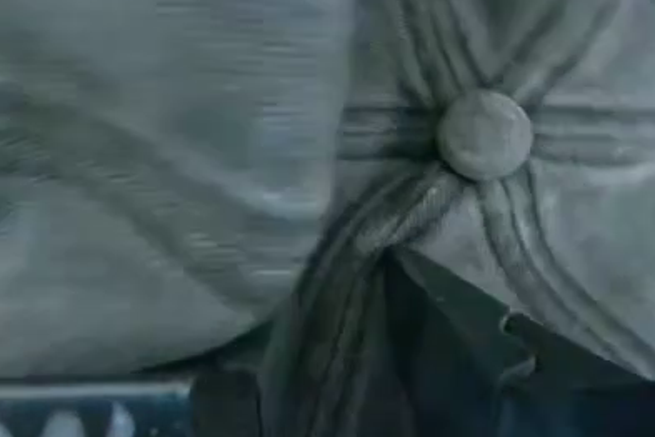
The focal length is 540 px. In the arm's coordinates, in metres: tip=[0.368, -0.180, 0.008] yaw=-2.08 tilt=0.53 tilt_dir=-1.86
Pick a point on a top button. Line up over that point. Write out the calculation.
Top button: at (487, 132)
Going straight down, the gripper lands at: (344, 266)
Gap right in the image ≈ 0.026 m
Gap up in the image ≈ 0.027 m
Image right, in the arm's axes = (cos(yaw), sin(yaw)) = (cos(-2.08), sin(-2.08)) = (-0.487, -0.873)
Image up, in the arm's axes = (-sin(yaw), cos(yaw)) = (0.873, -0.487)
Move = gap right × image right + gap up × image up = 0.026 × (-0.487, -0.873) + 0.027 × (0.873, -0.487) = (0.011, -0.036) m
New position = tip + move = (0.368, -0.180) + (0.011, -0.036) = (0.379, -0.216) m
Distance to move = √(0.011² + (-0.036)²) = 0.038 m
Lined up already (within 0.02 m)? 0.038 ≥ 0.02, so no
